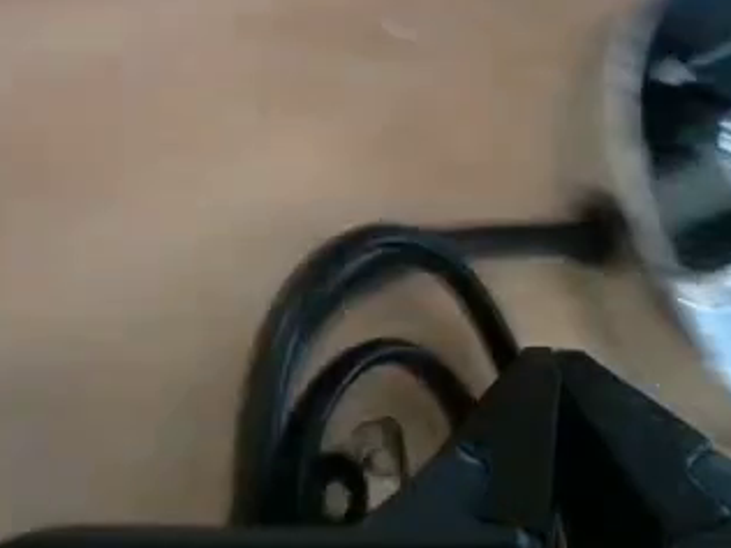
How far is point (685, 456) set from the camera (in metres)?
0.068

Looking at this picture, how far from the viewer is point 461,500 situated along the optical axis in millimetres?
62

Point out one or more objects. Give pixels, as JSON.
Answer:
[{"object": "black cord", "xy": [292, 310]}]

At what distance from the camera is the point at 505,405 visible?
83 millimetres

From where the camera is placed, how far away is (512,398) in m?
0.084

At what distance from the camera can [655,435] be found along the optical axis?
72 mm

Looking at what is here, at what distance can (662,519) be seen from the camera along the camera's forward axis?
57mm
